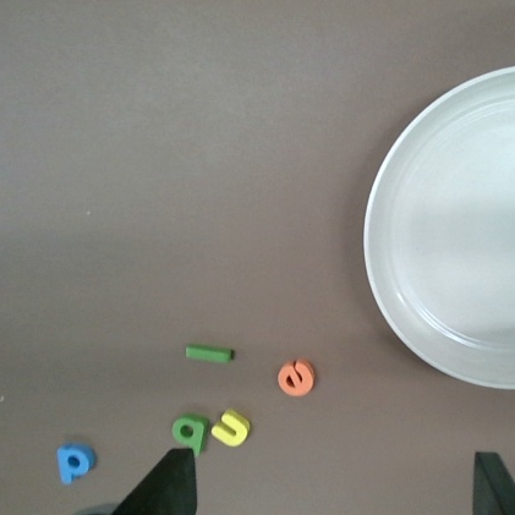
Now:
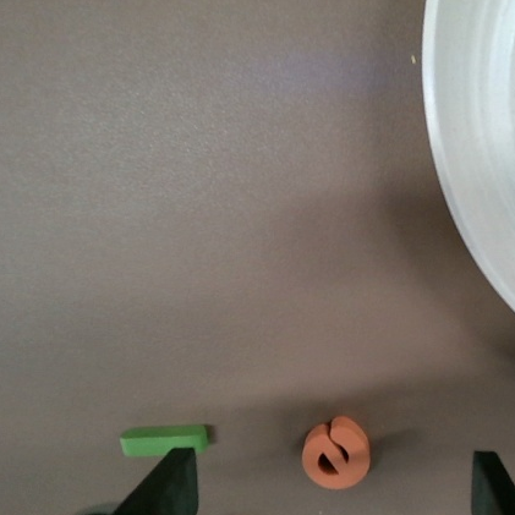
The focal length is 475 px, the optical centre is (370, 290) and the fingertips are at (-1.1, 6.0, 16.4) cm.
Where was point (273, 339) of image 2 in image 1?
[274, 311]
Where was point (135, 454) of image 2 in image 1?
[192, 357]
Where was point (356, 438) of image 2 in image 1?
[307, 371]
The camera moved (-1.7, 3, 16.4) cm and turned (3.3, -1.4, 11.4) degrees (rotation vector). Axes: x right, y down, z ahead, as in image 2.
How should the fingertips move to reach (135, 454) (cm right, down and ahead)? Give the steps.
In image 1: (192, 357)
Lens distortion: small
Without the rotation = (192, 357) rotated by (-3.3, 1.4, -11.4) degrees = (222, 417)
Disparity in x = 222 − 135 = 87 px
Pixels from centre = 222 − 370 = -148 px
Depth = (focal length × move right − pixels from centre × move ahead) ÷ disparity = (475 × (-1.7) − (-148) × 16.4) ÷ 87 = (-807.5 − (-2427.2)) ÷ 87 = 1619.7 ÷ 87 = 18.6 cm
Right of the camera = (x − centre x) × depth ÷ focal length = (135 − 370) × 18.6 ÷ 475 = -9.2 cm
Down from the camera = (y − centre y) × depth ÷ focal length = (454 − 290) × 18.6 ÷ 475 = 6.4 cm
Offset = (right, down, depth) − fingertips = (-9.2, 6.4, 18.6) − (-1.1, 6.0, 16.4) = (-8.1, 0.4, 2.2) cm
Between the fingers? no
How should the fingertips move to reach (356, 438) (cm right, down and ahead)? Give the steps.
In image 1: (307, 371)
Lens distortion: small
Without the rotation = (307, 371) rotated by (-3.3, 1.4, -11.4) degrees = (338, 409)
Disparity in y = 409 − 438 = -29 px
Pixels from centre = 409 − 290 = 119 px
Depth = (focal length × move down − pixels from centre × move ahead) ÷ disparity = (475 × 3 − 119 × 16.4) ÷ (-29) = (1425 − 1951.6) ÷ (-29) = -526.6 ÷ (-29) = 18.2 cm
Right of the camera = (x − centre x) × depth ÷ focal length = (356 − 370) × 18.2 ÷ 475 = -0.5 cm
Down from the camera = (y − centre y) × depth ÷ focal length = (438 − 290) × 18.2 ÷ 475 = 5.7 cm
Offset = (right, down, depth) − fingertips = (-0.5, 5.7, 18.2) − (-1.1, 6.0, 16.4) = (0.6, -0.3, 1.8) cm
Between the fingers? no
